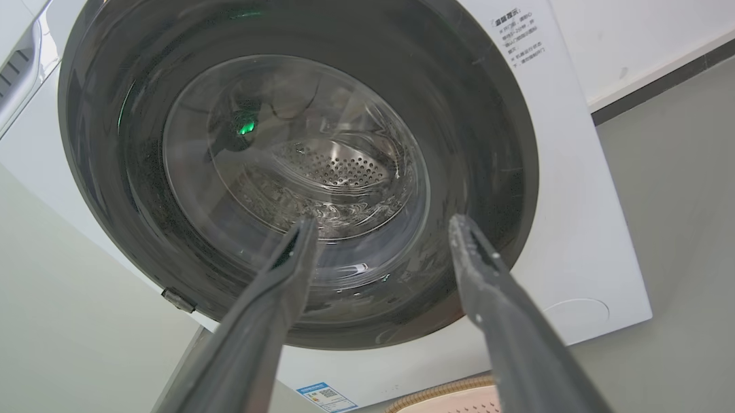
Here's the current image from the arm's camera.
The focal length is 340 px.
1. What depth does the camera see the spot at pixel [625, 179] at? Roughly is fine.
72 cm
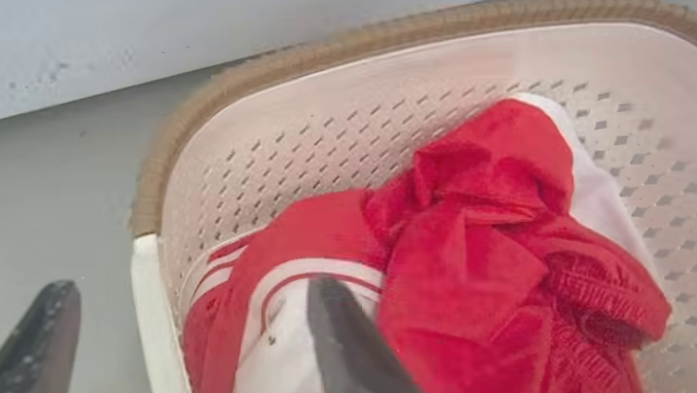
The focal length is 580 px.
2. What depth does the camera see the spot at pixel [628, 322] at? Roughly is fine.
35 cm
